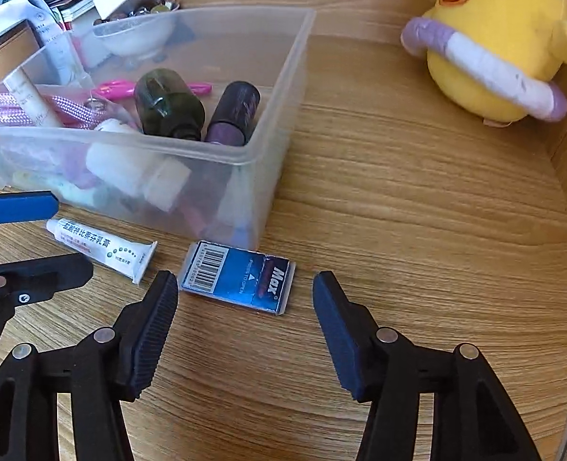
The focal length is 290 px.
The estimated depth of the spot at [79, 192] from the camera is 145mm.
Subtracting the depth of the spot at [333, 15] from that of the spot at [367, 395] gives -204mm.
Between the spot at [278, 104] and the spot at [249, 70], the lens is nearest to the spot at [278, 104].
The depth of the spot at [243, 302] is 129mm.
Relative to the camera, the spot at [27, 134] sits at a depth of 97mm.
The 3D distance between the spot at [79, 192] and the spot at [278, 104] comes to 131mm.
